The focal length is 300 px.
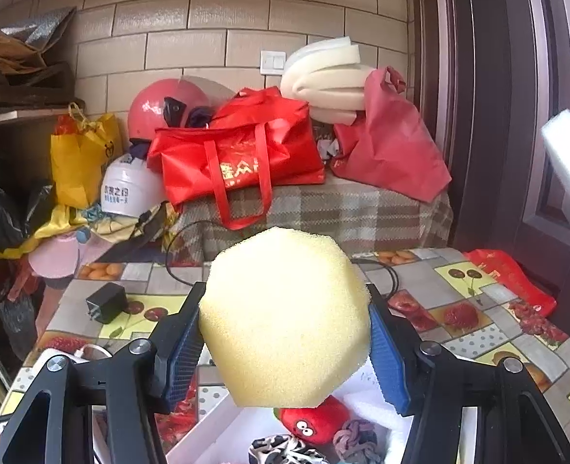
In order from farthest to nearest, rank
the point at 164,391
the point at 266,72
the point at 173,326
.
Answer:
the point at 266,72 > the point at 173,326 > the point at 164,391

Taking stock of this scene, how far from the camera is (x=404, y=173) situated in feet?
2.248

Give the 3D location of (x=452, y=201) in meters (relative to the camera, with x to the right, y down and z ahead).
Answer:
(0.504, -0.087, 0.795)

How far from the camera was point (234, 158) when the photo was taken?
0.639 meters

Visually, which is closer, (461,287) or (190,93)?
(461,287)

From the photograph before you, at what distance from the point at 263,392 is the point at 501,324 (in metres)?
0.505

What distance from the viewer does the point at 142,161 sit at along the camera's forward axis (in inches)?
28.04

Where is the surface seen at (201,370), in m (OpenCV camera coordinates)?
(-0.105, 0.176, 0.341)

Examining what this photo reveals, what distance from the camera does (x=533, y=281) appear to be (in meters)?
0.639

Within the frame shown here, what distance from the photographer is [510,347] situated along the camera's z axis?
35.1 centimetres

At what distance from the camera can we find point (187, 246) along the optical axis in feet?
2.289

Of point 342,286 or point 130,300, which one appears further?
point 130,300

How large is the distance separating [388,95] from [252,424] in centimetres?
71.4

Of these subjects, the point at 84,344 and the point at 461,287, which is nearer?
the point at 84,344

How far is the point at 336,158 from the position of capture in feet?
2.697

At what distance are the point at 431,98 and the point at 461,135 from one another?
0.579 ft

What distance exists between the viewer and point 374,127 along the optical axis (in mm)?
668

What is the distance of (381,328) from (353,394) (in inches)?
10.78

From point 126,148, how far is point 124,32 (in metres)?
0.418

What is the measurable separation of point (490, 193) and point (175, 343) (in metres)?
0.958

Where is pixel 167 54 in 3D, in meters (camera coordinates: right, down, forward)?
(-0.386, -0.577, 0.799)

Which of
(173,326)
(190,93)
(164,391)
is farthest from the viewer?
(190,93)

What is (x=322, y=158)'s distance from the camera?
845 mm
